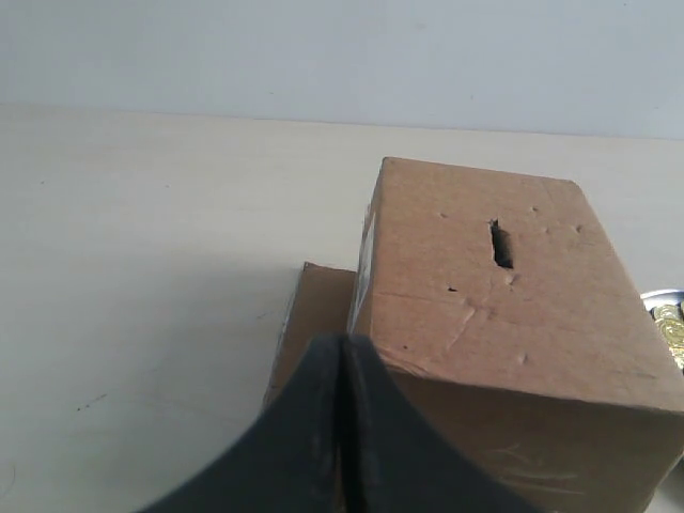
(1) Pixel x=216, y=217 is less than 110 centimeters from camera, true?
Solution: yes
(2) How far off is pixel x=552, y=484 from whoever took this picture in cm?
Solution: about 23.6 centimeters
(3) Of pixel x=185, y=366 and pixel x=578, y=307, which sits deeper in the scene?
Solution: pixel x=185, y=366
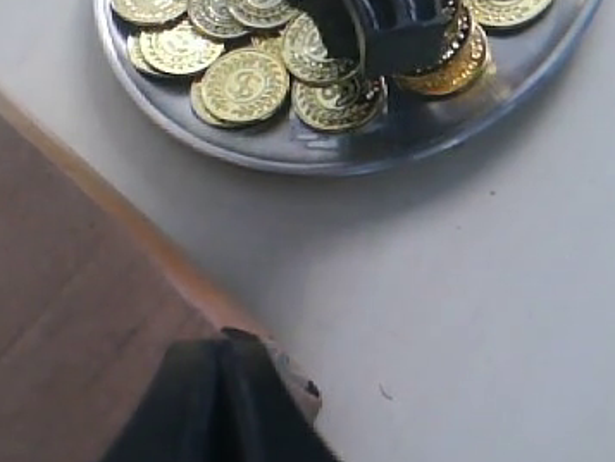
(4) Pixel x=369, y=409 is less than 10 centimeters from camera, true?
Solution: no
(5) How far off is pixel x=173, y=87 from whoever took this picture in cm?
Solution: about 33.2 centimeters
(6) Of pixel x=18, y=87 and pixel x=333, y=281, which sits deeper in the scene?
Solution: pixel x=18, y=87
